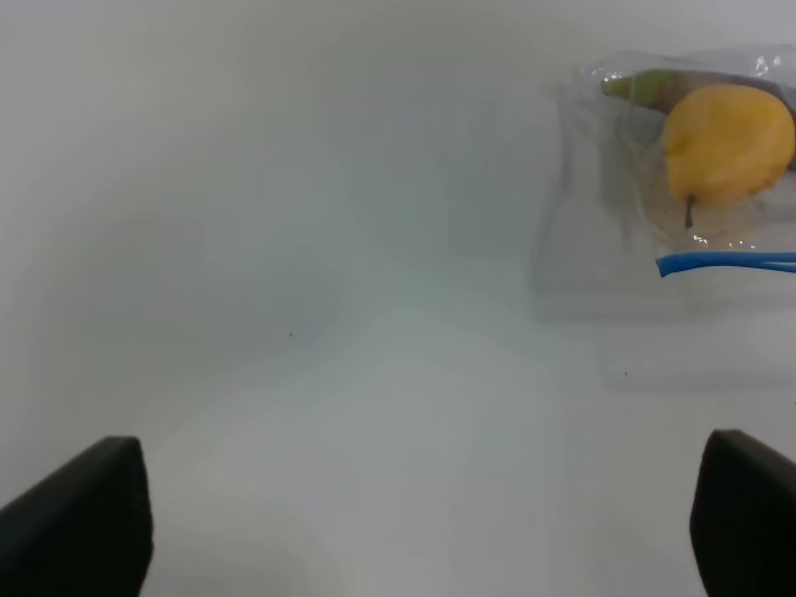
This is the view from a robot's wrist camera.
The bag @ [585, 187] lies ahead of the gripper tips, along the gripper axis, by 39 cm.
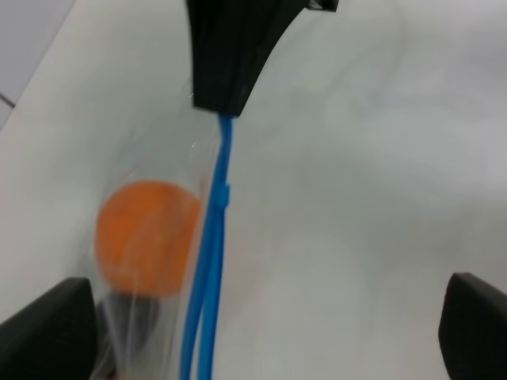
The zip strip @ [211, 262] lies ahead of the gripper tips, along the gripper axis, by 23 cm.
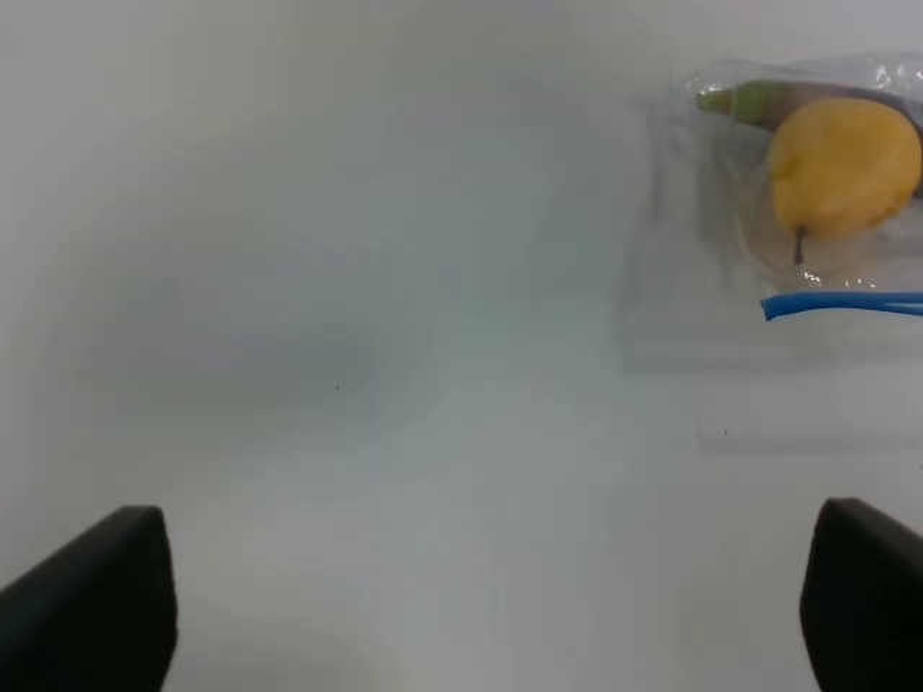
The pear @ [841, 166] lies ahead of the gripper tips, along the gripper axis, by 35 cm.
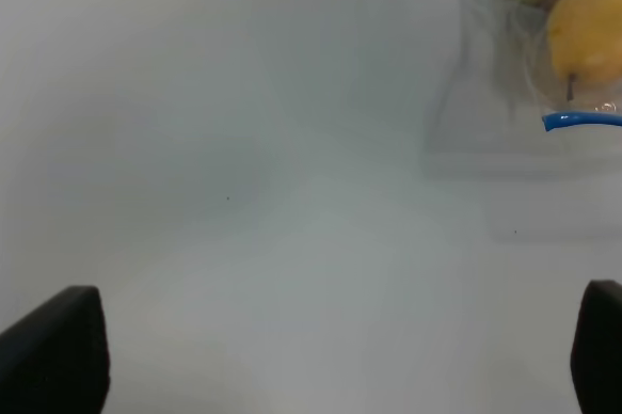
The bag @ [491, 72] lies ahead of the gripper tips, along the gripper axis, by 39 cm.
